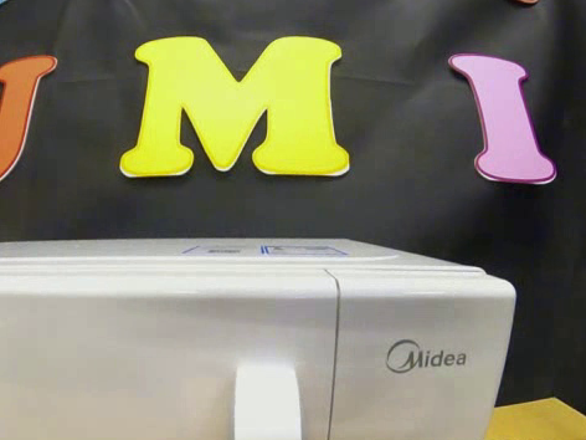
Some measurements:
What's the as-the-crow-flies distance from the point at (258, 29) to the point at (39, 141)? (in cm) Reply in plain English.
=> Straight-line distance, the point at (258, 29) to the point at (39, 141): 40.1 cm.
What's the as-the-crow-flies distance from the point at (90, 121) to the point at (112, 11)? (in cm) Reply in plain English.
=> Straight-line distance, the point at (90, 121) to the point at (112, 11): 25.6 cm.
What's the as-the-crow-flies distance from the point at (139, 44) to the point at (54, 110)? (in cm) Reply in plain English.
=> Straight-line distance, the point at (139, 44) to the point at (54, 110): 18.2 cm.
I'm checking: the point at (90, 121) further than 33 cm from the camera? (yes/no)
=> yes
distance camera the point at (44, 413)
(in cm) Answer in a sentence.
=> The photo places the point at (44, 413) at a depth of 10.3 cm.
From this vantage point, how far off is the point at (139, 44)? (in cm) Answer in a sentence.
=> In this image, the depth of the point at (139, 44) is roughly 56.6 cm.
